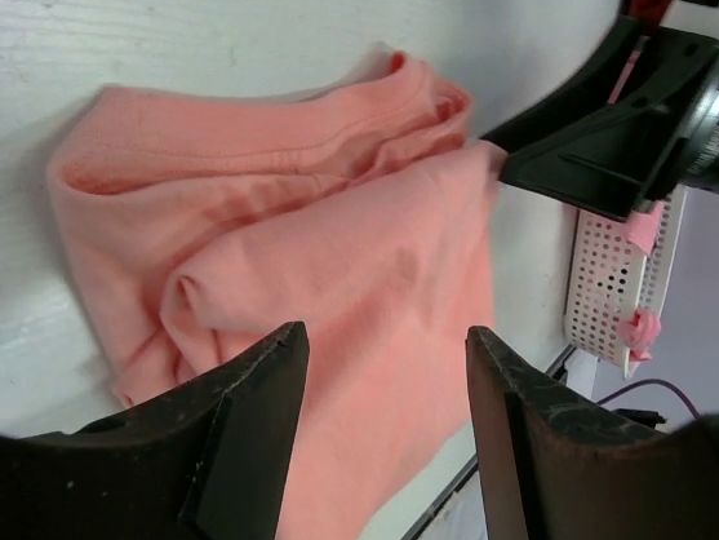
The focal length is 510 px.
Query: Am I, at my fingertips, closer than 4 centimetres to the pink cloth at (220, 221)?
Result: no
